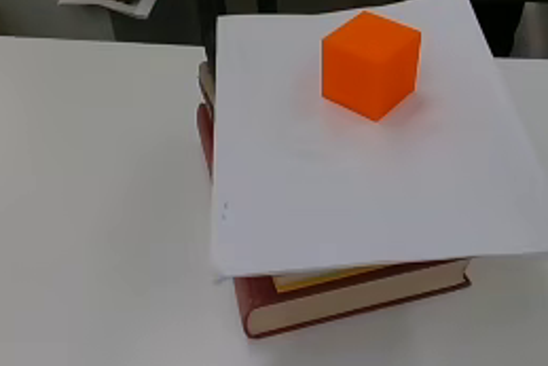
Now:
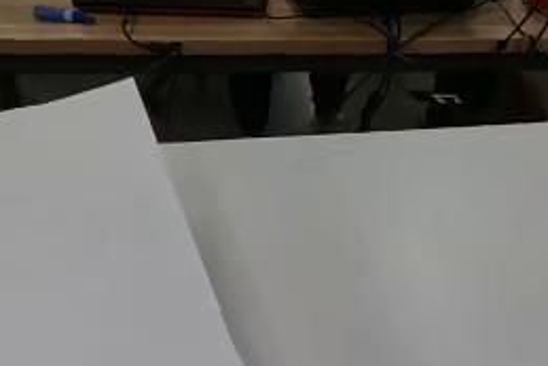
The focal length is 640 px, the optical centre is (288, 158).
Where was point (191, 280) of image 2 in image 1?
[534, 162]
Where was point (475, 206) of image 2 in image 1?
out of view
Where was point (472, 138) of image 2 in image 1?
out of view
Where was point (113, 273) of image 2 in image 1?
[464, 148]
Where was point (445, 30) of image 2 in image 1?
out of view
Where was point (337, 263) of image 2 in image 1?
out of view
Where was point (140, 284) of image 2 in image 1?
[489, 159]
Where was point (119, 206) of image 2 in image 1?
[462, 95]
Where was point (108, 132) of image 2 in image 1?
[446, 33]
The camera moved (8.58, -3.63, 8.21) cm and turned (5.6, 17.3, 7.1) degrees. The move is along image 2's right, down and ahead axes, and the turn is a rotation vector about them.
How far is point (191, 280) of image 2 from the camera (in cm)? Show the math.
Same point in image 1: (534, 162)
Lens distortion: small
Corrected for the turn = (534, 162) rotated by (-5.6, -17.3, -7.1) degrees = (333, 206)
Shift in x = 333 - 191 = 142 px
Pixels from centre = 333 - 288 = 45 px
Depth = (focal length * move right - pixels from centre * move ahead) / shift = (640 * 8.58 - 45 * 8.21) / 142 = (5491.2 - 369.45) / 142 = 5121.75 / 142 = 36.1 cm
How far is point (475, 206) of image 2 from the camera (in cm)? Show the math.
Same point in image 1: out of view, so can't triangulate
Estimated depth ~ 63.3 cm
